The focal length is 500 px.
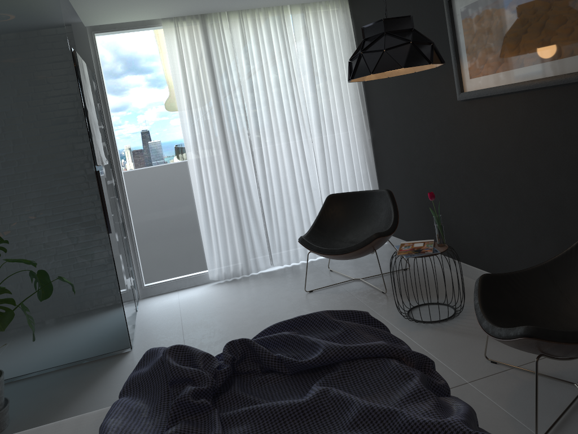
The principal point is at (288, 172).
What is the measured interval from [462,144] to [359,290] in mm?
1359

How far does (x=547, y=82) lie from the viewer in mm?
2659

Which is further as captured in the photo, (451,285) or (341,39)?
(341,39)

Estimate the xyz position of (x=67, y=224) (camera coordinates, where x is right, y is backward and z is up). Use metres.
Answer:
(-1.48, -3.33, -0.35)

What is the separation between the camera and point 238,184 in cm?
477

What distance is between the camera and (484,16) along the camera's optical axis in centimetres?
309

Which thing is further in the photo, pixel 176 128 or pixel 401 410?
pixel 176 128

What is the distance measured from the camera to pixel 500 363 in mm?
2506

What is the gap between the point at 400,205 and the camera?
186 inches

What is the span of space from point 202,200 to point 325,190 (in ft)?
3.99

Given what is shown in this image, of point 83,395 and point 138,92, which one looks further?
point 138,92

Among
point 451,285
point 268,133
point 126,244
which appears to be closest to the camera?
point 451,285

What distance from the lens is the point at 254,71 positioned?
4725 mm

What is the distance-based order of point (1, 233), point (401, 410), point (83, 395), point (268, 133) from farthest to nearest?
point (268, 133) → point (1, 233) → point (83, 395) → point (401, 410)

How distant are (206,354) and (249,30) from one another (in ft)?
11.9

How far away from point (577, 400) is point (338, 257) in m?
1.92

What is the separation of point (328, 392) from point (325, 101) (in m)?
3.76

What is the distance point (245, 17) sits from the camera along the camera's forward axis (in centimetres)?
470

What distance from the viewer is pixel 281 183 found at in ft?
16.0

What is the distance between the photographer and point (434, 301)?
345 centimetres

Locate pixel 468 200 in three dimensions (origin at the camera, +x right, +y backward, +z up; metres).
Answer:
(1.31, -3.62, -0.20)

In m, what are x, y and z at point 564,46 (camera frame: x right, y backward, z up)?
(1.41, -2.54, 0.64)

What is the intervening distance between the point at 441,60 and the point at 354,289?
191 centimetres
